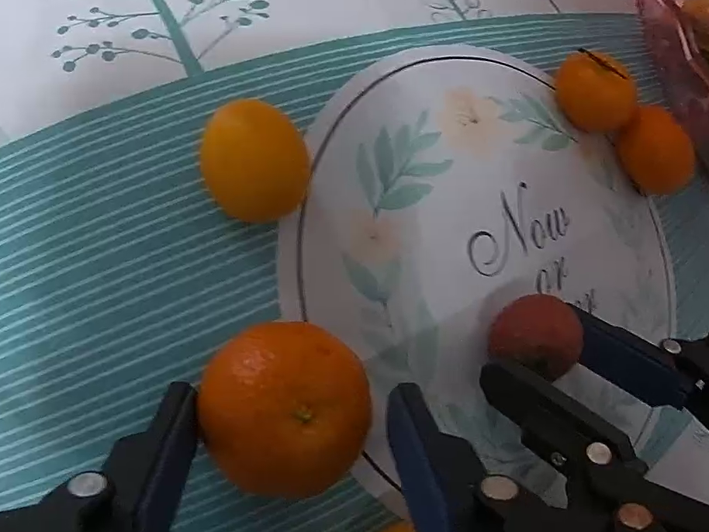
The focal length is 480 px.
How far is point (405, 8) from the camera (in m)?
0.18
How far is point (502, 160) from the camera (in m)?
0.17
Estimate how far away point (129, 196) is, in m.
0.14
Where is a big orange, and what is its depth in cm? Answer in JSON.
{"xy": [284, 410], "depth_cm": 10.5}
